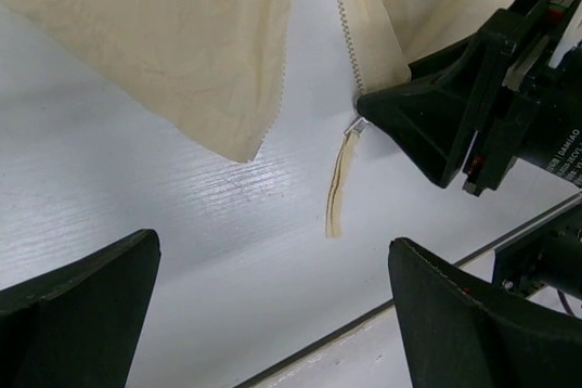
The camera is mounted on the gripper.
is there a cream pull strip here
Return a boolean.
True

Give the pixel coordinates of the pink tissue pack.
Not in frame.

